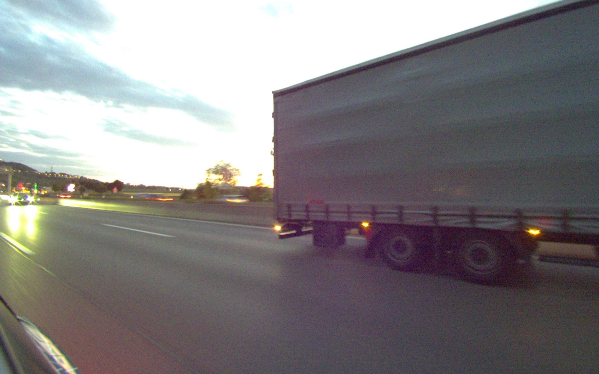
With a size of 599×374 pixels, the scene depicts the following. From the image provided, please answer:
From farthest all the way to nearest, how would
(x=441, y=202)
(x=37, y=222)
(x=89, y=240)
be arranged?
(x=37, y=222), (x=89, y=240), (x=441, y=202)

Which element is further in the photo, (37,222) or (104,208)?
(104,208)

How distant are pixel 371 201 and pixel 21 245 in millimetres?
9753

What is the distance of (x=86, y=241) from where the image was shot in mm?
9543

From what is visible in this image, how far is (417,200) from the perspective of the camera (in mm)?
5543

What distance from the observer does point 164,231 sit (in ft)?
39.6

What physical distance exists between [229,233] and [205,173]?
162ft

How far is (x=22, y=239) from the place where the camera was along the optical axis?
9.96 metres

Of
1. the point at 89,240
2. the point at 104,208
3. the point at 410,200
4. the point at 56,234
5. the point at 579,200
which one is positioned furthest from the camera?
the point at 104,208

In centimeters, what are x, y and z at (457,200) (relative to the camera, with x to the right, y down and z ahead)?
(255, 21, 512)

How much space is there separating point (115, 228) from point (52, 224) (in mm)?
4546

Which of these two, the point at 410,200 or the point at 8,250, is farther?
the point at 8,250

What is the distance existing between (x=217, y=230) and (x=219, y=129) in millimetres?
4323

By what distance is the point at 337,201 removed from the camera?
6.58 metres

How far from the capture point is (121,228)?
42.7 feet

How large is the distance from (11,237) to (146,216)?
29.7 ft

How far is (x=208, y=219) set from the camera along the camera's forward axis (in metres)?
16.1

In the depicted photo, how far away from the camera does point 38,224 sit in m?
14.6

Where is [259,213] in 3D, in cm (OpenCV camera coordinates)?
(-106, 66, 823)

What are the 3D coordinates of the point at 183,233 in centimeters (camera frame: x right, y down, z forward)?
(-414, 163, 1118)

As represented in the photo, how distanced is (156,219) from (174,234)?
6.83 metres

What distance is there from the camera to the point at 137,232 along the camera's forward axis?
1173cm

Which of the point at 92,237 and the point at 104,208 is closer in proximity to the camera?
the point at 92,237
